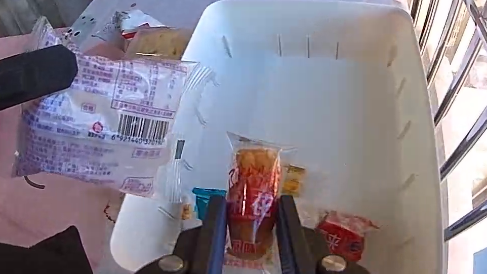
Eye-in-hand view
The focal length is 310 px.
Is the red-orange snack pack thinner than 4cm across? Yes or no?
yes
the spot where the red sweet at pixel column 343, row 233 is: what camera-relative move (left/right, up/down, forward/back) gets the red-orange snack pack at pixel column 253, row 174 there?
right 7.7cm, down 7.3cm, forward 12.1cm
